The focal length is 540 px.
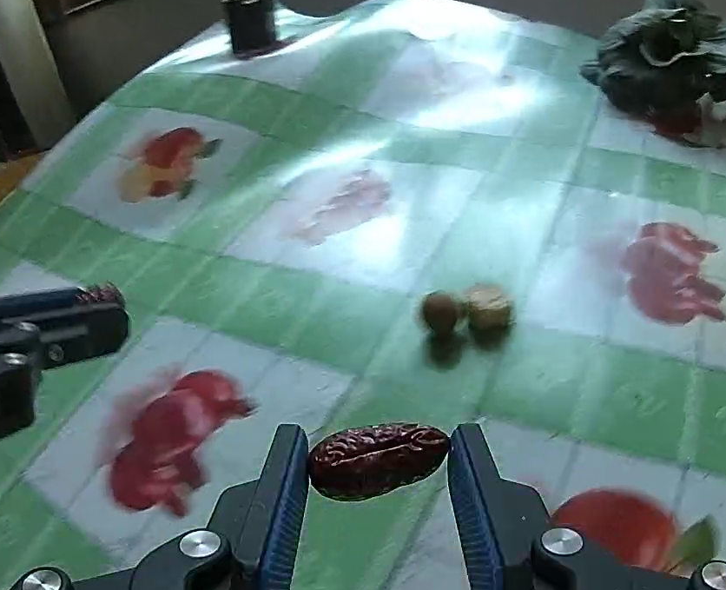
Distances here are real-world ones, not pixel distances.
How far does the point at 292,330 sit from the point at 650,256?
0.696 ft

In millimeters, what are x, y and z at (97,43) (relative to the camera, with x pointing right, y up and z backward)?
(-994, 945, -1674)

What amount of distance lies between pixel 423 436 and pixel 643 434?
0.465 feet

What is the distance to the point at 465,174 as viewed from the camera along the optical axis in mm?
377

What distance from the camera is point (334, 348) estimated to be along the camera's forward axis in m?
0.276

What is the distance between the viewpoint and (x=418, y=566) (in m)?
0.185

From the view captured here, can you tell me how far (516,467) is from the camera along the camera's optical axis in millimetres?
208

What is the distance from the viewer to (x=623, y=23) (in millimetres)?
417

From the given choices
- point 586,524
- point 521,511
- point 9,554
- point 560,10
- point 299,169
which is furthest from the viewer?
point 560,10

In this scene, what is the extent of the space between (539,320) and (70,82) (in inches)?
87.09

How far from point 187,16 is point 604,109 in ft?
4.949

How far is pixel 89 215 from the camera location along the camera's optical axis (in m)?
0.424

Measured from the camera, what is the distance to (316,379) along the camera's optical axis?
0.861ft

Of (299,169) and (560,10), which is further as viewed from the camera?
(560,10)

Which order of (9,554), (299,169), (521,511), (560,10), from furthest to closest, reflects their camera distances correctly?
(560,10)
(299,169)
(9,554)
(521,511)

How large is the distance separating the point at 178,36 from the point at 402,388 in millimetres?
1701

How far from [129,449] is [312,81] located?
14.77 inches

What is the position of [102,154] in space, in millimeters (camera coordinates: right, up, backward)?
(-252, 137, -465)

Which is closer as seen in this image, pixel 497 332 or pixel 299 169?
pixel 497 332

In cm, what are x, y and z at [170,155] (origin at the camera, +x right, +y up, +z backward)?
(-17.2, 12.5, -44.6)

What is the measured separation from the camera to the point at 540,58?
0.501m

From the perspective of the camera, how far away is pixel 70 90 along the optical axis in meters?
1.861
